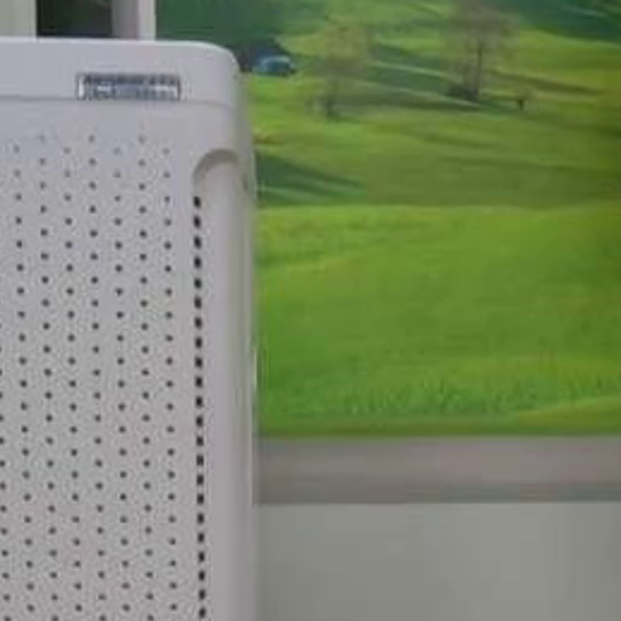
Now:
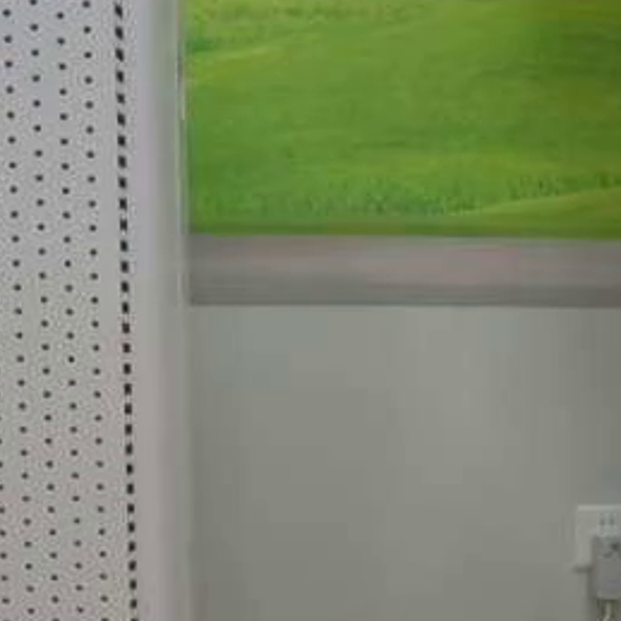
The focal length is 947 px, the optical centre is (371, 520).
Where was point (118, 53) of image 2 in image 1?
[198, 398]
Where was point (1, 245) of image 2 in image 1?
[88, 577]
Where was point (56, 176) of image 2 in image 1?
[139, 512]
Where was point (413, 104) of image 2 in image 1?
[474, 310]
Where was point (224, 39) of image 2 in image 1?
[291, 254]
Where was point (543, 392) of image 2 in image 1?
[601, 583]
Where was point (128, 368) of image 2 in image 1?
out of view
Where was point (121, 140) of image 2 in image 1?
[199, 476]
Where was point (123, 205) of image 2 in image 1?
[201, 534]
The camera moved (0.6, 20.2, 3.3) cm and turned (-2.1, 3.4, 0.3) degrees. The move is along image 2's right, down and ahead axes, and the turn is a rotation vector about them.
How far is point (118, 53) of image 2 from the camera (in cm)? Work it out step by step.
In image 1: (198, 398)
Lens distortion: small
Without the rotation = (198, 398) rotated by (2.1, -3.4, -0.3) degrees = (137, 362)
Disparity in y = 362 - 53 = 309 px
Pixels from centre = 362 - 520 = -158 px
Depth = (focal length * move down - pixels from centre * move ahead) / disparity = (947 * 20.2 - (-158) * 3.3) / 309 = (19129.4 - (-521.4)) / 309 = 19650.8 / 309 = 63.6 cm
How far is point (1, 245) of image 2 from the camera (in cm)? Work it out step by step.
In image 1: (88, 577)
Lens distortion: small
Without the rotation = (88, 577) rotated by (2.1, -3.4, -0.3) degrees = (26, 545)
Disparity in y = 545 - 245 = 300 px
Pixels from centre = 545 - 520 = 25 px
Depth = (focal length * move down - pixels from centre * move ahead) / disparity = (947 * 20.2 - 25 * 3.3) / 300 = (19129.4 - 82.5) / 300 = 19046.9 / 300 = 63.5 cm
